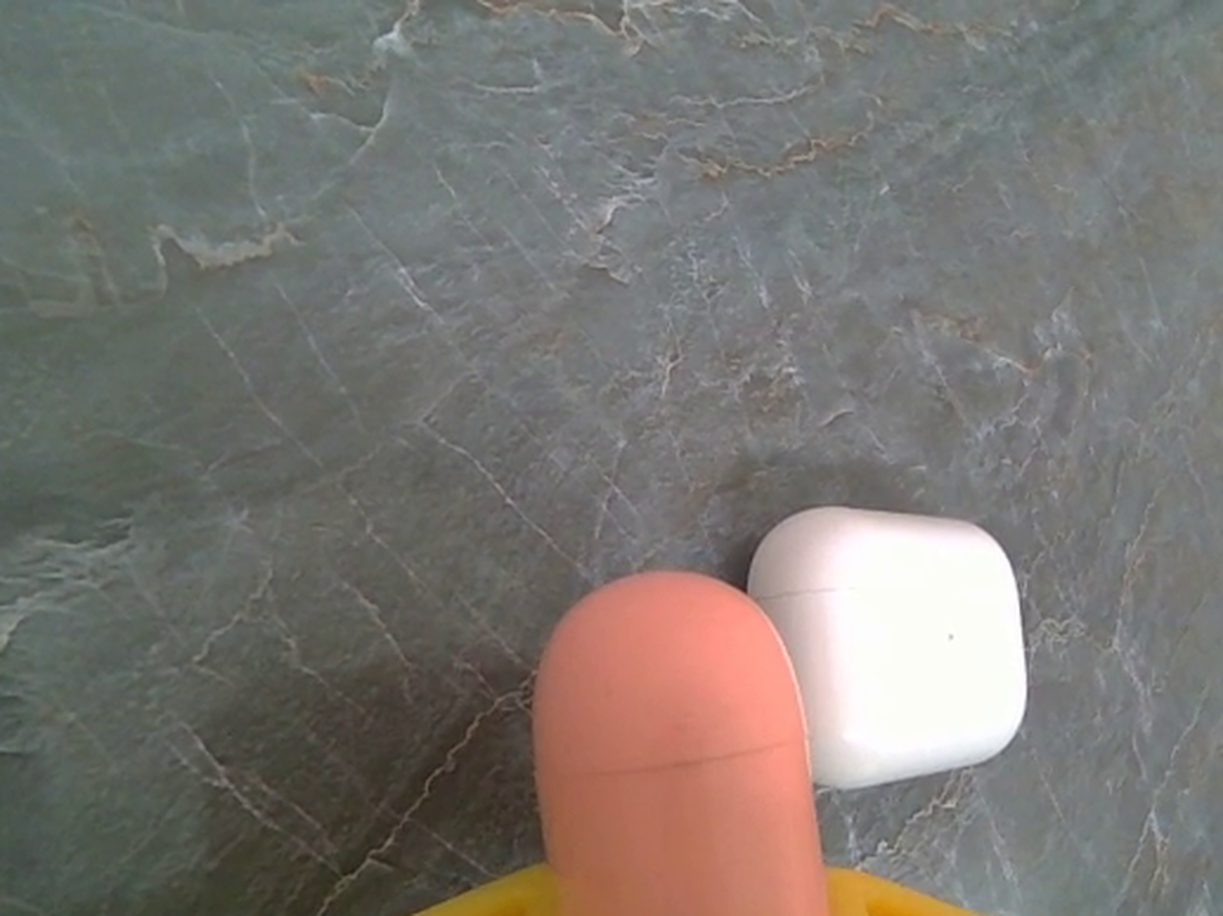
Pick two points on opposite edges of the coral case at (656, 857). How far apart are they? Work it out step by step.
True size ≈ 1.9 cm
Edges: (554, 871), (817, 836)
Size in the image = √((817 - 554)² + (871 - 836)²) = 265 px
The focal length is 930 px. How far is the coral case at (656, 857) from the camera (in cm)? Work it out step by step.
Depth = focal length × true size / size in the image = 930 × 1.9 / 265 = 6.7 cm
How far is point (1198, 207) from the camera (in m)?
0.34
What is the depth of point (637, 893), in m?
0.06
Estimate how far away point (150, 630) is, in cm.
9.6
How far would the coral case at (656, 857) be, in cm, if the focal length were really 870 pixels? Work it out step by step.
Depth = focal length × true size / size in the image = 870 × 1.9 / 265 = 6.2 cm
